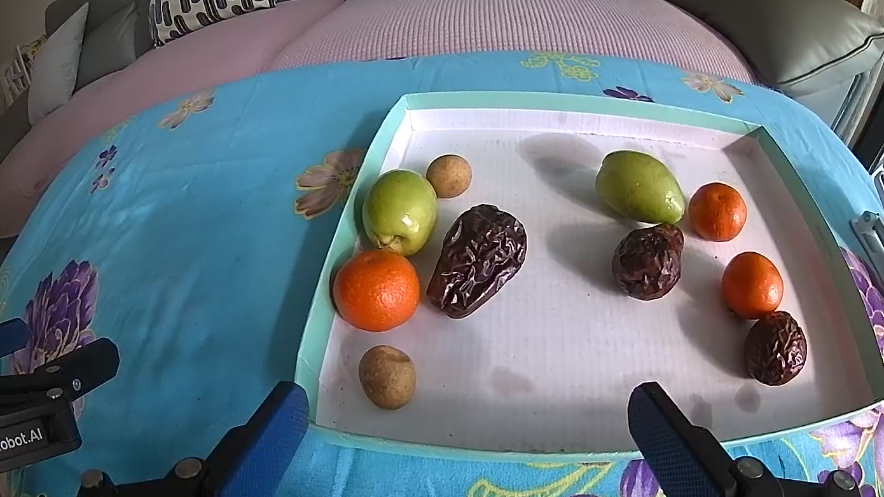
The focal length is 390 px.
width of the big dark date at (x=483, y=252) in scene = 1.4 inches
the big dark date at (x=483, y=252) estimated length = 2.1 inches
the green fruit at (x=635, y=183) range from camera = 7.5 inches
